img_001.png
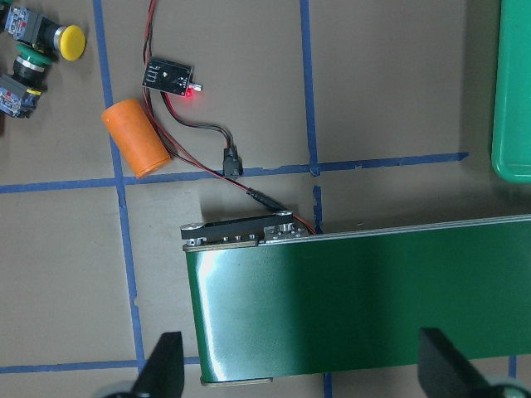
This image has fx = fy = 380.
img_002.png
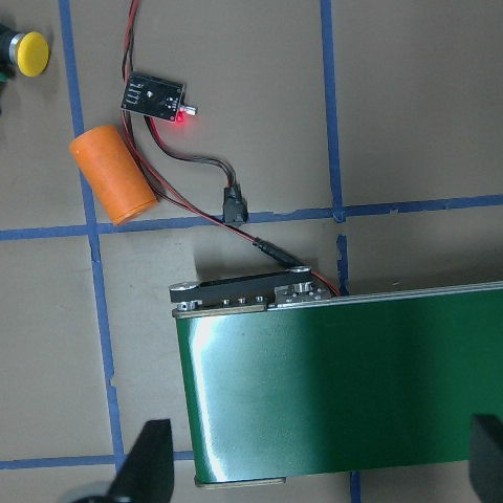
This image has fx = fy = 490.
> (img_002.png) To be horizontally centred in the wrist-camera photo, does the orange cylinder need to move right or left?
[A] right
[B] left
A
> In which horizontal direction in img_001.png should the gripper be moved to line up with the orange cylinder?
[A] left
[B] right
A
